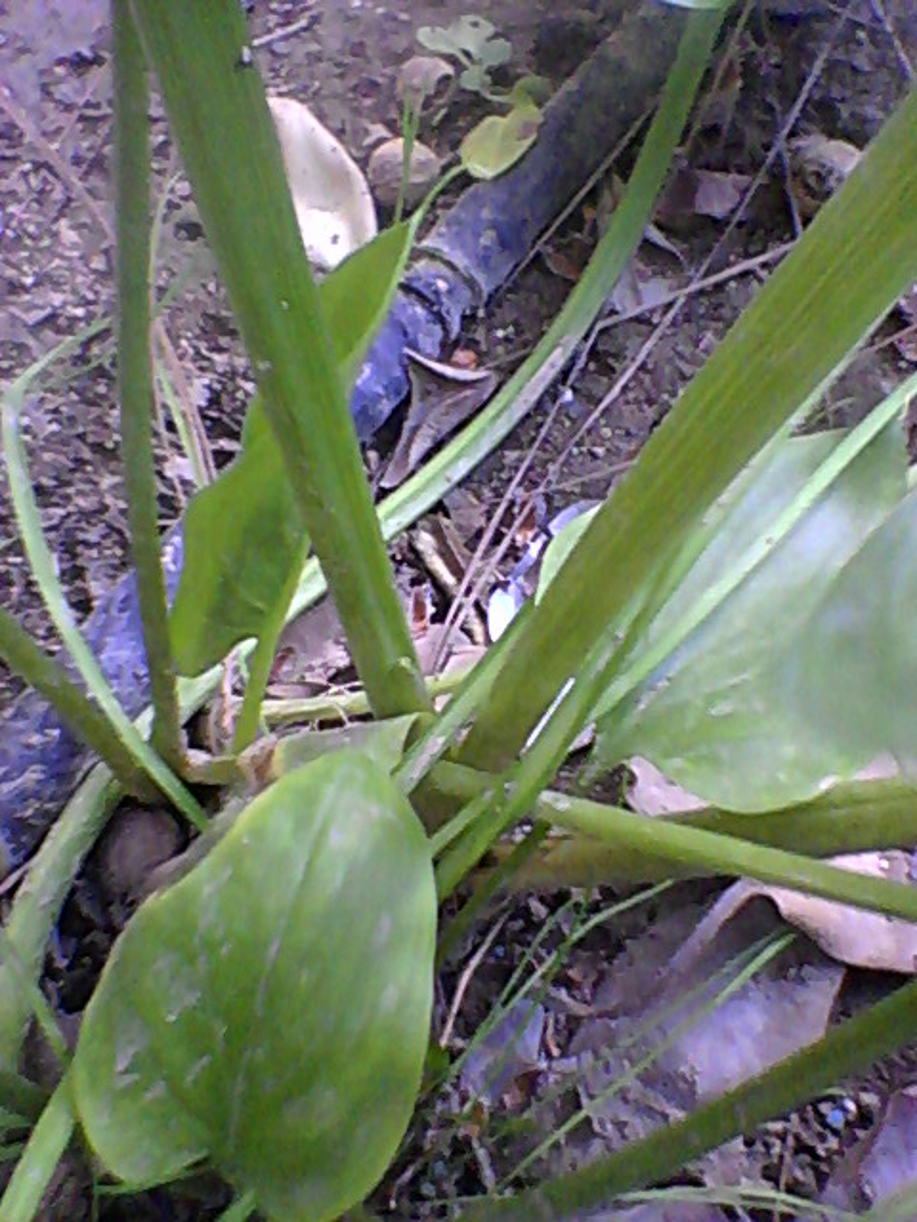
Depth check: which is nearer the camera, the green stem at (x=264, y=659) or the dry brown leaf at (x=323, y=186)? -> The nearer one is the green stem.
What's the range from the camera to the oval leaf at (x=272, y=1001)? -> It's roughly 31.5 centimeters from the lens.
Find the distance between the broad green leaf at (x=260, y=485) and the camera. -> Depth: 37.1 centimeters.
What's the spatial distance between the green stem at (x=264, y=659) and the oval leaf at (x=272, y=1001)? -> The distance is about 10.9 centimeters.
